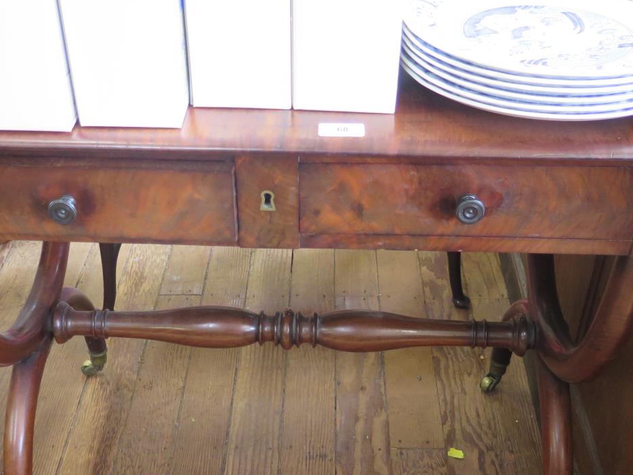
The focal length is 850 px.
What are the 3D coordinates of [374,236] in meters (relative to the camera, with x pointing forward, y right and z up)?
(1.00, 0.07, 0.00)

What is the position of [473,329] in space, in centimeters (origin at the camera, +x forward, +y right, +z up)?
(137, 25, -15)

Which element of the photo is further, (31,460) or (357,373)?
(357,373)

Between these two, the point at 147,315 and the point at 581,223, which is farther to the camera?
the point at 147,315

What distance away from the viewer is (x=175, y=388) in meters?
1.74

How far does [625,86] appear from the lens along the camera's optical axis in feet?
2.94

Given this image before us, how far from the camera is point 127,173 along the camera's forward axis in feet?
3.15

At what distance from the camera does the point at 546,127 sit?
96 cm

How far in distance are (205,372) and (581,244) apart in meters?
1.00

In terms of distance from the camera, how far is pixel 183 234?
1.00 metres

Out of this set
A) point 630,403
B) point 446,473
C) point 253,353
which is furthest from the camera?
point 253,353

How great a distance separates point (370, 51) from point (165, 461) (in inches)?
37.6

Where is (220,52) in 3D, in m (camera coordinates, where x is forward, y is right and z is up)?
(0.94, -0.11, 0.20)

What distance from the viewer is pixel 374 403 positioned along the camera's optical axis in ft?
5.65

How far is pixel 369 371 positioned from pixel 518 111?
0.99 meters

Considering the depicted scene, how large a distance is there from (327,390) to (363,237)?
32.1 inches

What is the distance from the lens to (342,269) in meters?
2.12

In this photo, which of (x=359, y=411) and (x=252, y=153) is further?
(x=359, y=411)

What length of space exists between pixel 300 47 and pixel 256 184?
0.51 ft

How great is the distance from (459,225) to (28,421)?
0.75 m

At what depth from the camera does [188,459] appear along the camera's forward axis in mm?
1579

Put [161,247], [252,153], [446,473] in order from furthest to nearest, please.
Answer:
[161,247] > [446,473] > [252,153]

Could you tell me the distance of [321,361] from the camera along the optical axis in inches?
72.3
